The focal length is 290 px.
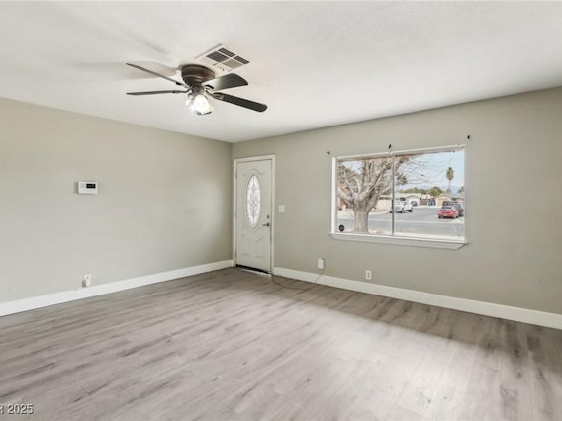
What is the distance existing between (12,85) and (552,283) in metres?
6.10

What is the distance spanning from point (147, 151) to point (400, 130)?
156 inches

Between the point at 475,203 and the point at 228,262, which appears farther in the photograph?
the point at 228,262

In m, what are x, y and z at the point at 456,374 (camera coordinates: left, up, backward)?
(-1.39, -1.29, -2.21)

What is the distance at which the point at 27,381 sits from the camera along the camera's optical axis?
2247 millimetres

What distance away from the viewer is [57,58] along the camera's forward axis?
2.55 metres

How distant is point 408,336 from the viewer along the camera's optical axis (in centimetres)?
285

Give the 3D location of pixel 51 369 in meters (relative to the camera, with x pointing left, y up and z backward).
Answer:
(1.84, -1.28, -2.42)

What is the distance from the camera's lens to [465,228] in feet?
11.3

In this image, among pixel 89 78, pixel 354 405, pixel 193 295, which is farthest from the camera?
pixel 193 295

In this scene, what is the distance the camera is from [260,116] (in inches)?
161

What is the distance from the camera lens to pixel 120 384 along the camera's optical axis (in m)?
2.18

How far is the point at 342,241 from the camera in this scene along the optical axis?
14.9ft

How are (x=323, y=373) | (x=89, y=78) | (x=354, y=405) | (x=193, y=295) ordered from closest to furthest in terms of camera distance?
(x=354, y=405) → (x=323, y=373) → (x=89, y=78) → (x=193, y=295)

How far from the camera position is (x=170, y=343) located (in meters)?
2.82

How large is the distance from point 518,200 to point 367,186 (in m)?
1.86

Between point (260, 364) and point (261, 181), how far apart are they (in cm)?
376

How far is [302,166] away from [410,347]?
3.26 metres

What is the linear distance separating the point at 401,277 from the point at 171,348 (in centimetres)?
297

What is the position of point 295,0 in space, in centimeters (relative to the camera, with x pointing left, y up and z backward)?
(-9, 126, -172)

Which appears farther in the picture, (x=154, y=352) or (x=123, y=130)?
(x=123, y=130)

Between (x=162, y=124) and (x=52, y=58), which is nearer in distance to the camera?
(x=52, y=58)

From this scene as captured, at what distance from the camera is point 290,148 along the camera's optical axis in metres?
5.20
